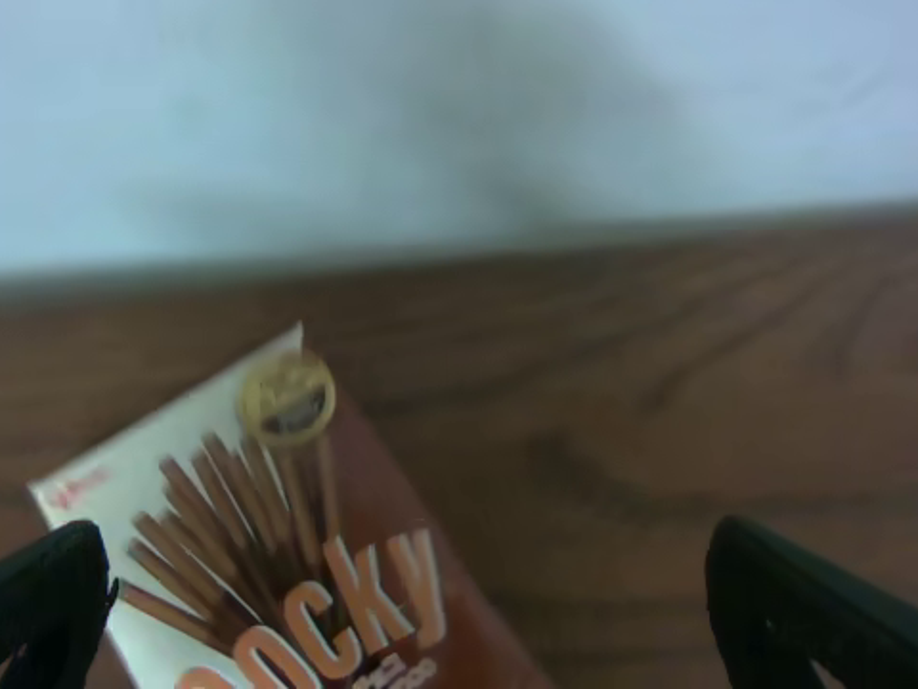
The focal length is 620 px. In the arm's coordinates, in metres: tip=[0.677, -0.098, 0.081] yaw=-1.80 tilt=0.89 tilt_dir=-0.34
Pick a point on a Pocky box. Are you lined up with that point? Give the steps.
Pocky box: at (308, 575)
Where the gripper would land if it went straight down: (367, 592)
Error right in the image ≈ -0.014 m
Error up in the image ≈ 0.003 m
Image right, in the arm's axes = (cos(yaw), sin(yaw)) = (cos(-1.80), sin(-1.80)) = (-0.227, -0.974)
Image up, in the arm's axes = (-sin(yaw), cos(yaw)) = (0.974, -0.227)
Move = error right × image right + error up × image up = -0.014 × (-0.227, -0.974) + 0.003 × (0.974, -0.227) = (0.006, 0.013) m
New position = tip + move = (0.677, -0.098) + (0.006, 0.013) = (0.683, -0.085) m
Length of the move = √(0.006² + 0.013²) = 0.014 m
Lined up (within 0.02 m)? 0.014 < 0.02, so yes
